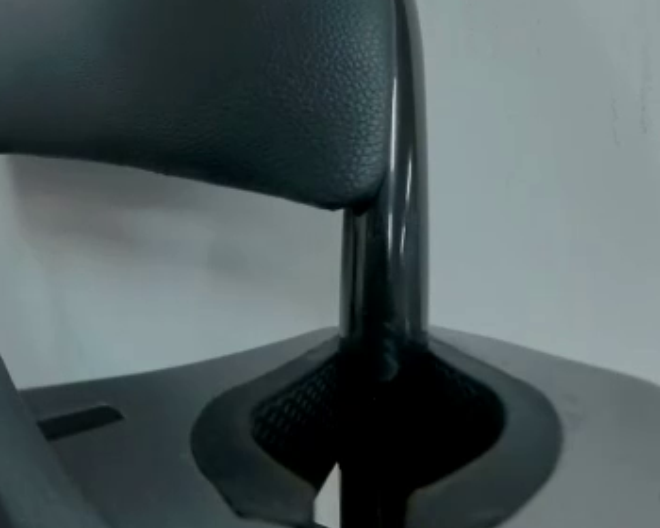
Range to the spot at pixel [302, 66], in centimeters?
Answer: ~6.9 cm
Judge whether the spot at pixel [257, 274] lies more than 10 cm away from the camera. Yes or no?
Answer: yes
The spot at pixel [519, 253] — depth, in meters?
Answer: ~0.165 m
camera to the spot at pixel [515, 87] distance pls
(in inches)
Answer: ~4.7 in
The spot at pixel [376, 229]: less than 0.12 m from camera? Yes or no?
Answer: yes
